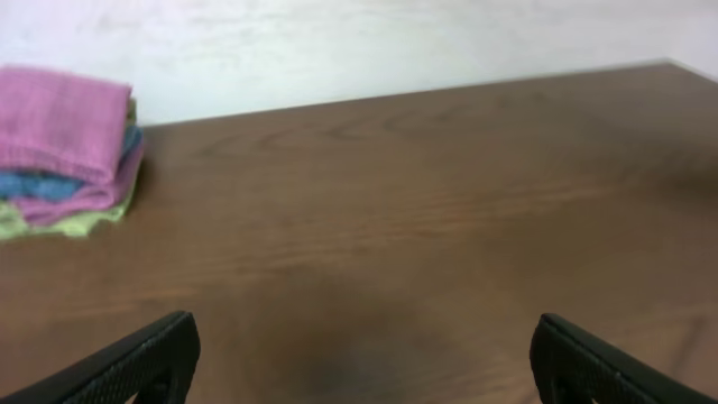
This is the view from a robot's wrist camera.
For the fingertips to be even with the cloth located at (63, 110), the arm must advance 12 in.
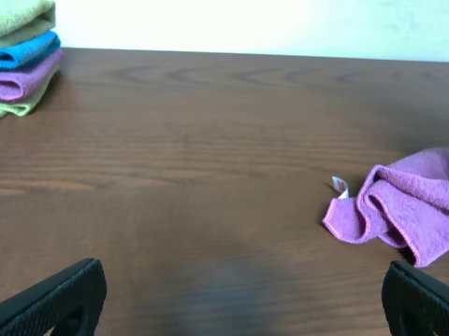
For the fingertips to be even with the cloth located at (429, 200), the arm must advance 7 in.
